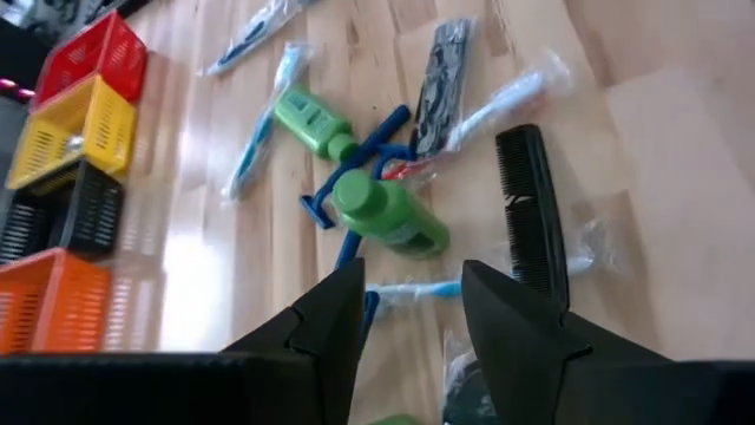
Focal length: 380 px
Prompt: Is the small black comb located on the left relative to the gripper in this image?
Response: No

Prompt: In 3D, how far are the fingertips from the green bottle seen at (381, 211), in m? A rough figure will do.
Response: 0.08

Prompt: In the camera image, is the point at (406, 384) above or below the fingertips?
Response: Below

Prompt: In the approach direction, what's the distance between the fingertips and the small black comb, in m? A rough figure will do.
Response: 0.11

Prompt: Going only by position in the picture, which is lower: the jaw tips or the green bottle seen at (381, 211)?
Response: The jaw tips

